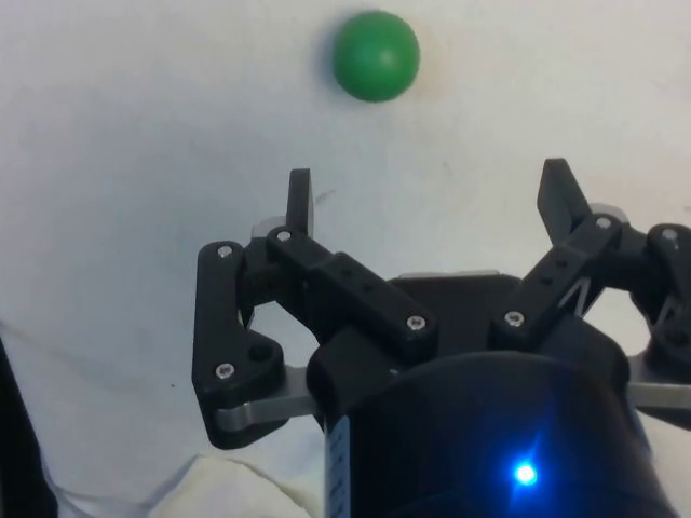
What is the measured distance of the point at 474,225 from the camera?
0.421 meters

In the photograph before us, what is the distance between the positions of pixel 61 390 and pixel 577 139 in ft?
1.383

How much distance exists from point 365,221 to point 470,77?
11.1cm

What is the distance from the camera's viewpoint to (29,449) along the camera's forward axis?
1.883 feet

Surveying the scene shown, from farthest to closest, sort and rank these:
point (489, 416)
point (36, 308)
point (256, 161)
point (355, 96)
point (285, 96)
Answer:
point (36, 308), point (256, 161), point (285, 96), point (355, 96), point (489, 416)

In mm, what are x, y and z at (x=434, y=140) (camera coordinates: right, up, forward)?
(51, 76, 384)

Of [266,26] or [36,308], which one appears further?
[36,308]

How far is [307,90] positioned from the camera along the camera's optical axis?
365mm

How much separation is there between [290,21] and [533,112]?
0.471 feet

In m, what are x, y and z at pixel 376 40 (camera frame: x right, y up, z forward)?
(0.014, 0.109, 0.312)

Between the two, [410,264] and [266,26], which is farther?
[410,264]

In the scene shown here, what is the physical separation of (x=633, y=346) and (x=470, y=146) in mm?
213

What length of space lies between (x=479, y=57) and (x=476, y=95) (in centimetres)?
2.1

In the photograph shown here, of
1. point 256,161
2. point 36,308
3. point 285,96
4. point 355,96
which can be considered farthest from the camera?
point 36,308

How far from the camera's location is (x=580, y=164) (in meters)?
0.393

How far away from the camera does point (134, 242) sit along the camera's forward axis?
0.432 meters

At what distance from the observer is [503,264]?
1.448ft

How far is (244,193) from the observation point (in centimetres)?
40.8

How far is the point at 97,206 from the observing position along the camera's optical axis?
1.362ft

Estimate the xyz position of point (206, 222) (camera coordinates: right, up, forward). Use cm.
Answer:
(-9.1, 3.1, 42.2)

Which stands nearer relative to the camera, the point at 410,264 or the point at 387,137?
the point at 387,137

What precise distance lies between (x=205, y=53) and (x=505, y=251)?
223mm

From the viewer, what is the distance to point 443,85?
1.190ft
